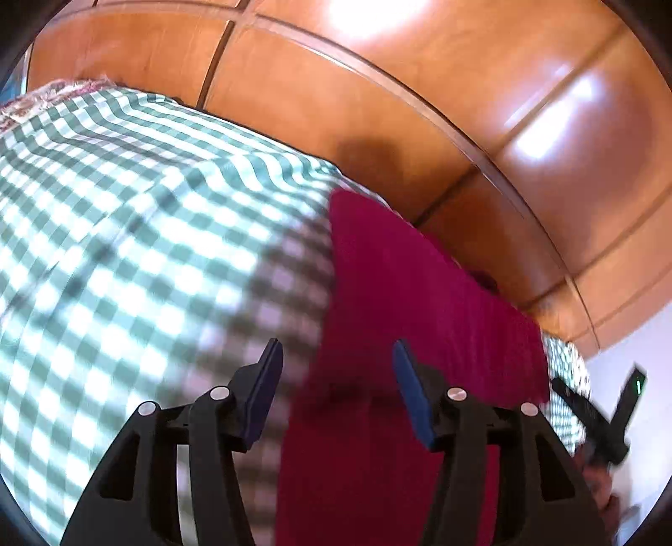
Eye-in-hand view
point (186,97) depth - 24.6 cm
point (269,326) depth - 15.2 cm
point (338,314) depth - 17.9 cm
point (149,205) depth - 13.8 cm
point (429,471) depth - 14.6 cm
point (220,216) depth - 16.9 cm
